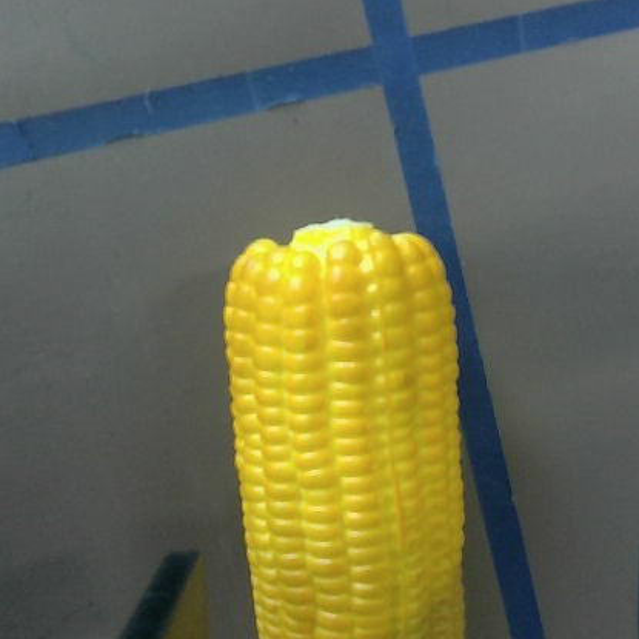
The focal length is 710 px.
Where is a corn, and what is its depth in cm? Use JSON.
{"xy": [337, 317], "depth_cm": 14.0}
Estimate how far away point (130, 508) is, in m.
0.181
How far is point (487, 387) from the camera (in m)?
0.194
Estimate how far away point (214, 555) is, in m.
0.186
